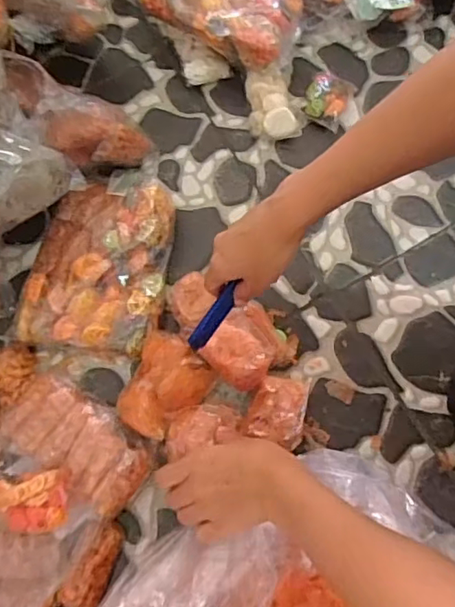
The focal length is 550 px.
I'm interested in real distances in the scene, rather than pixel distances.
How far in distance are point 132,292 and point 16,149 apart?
0.598 feet

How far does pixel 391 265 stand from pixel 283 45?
29.1cm

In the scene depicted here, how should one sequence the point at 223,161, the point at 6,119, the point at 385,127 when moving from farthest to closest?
the point at 223,161 → the point at 6,119 → the point at 385,127

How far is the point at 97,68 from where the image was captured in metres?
0.712

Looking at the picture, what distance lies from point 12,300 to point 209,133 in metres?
0.304

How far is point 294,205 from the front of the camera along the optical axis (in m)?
0.370

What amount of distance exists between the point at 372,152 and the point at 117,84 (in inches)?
19.39

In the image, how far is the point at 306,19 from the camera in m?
0.666

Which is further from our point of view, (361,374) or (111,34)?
(111,34)

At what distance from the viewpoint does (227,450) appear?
0.469m

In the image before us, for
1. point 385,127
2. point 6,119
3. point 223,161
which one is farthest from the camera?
point 223,161

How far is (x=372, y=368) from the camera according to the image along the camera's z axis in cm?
58.1

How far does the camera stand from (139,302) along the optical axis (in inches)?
23.16

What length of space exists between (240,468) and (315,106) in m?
0.431

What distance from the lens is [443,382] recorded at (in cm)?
56.8

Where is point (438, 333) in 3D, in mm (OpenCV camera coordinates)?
(226, 29, 582)

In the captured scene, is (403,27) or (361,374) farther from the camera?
(403,27)

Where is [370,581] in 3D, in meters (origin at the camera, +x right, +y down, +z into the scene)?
(0.075, 0.141, 0.300)

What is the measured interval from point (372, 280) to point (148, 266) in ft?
0.812

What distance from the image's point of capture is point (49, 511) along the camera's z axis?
522 mm

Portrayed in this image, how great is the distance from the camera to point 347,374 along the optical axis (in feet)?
1.913

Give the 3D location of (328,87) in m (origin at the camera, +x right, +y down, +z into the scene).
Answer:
(0.126, -0.269, 0.644)

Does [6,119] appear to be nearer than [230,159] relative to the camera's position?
Yes
